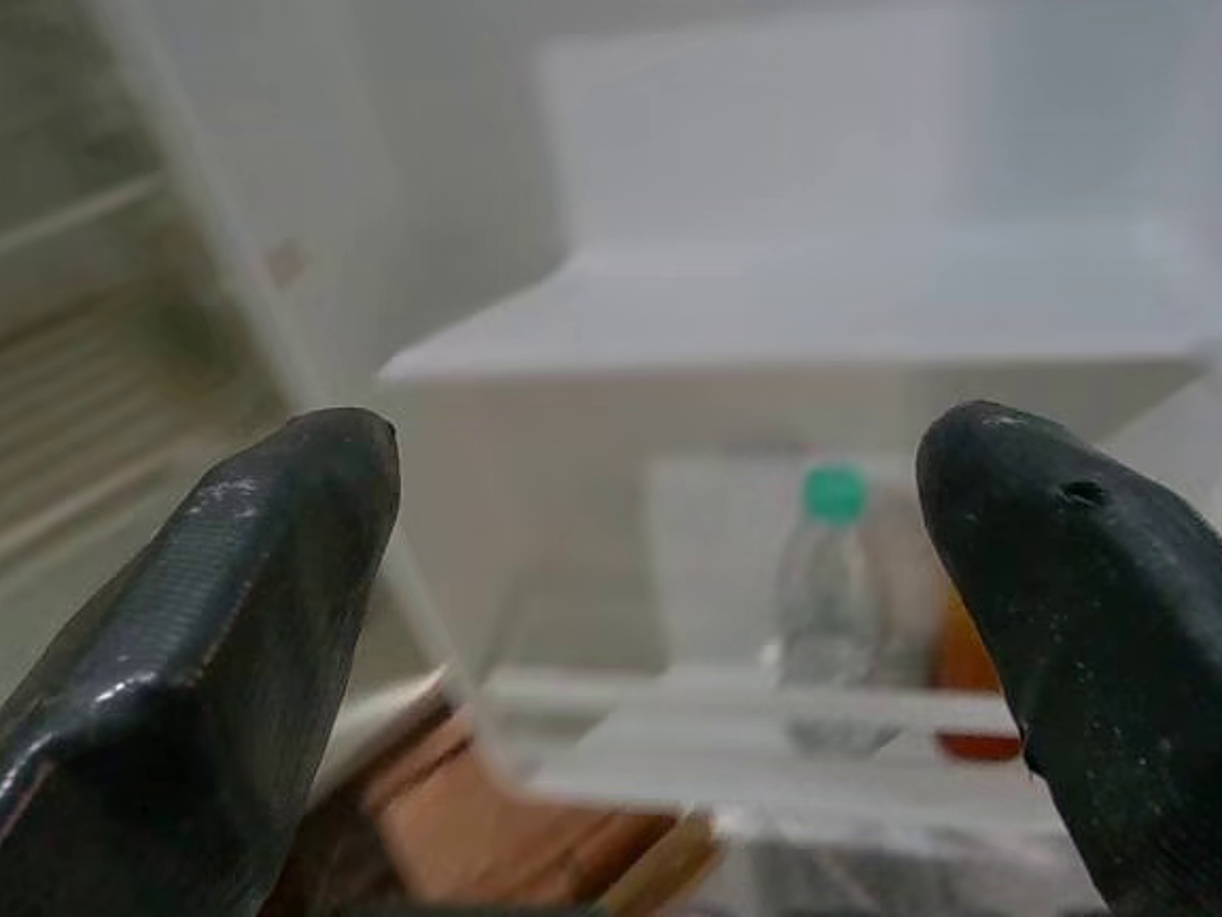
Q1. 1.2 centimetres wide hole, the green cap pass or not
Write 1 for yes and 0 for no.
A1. 0

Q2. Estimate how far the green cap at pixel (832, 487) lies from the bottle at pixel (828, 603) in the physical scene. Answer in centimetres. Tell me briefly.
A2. About 8.3 centimetres, straight-line.

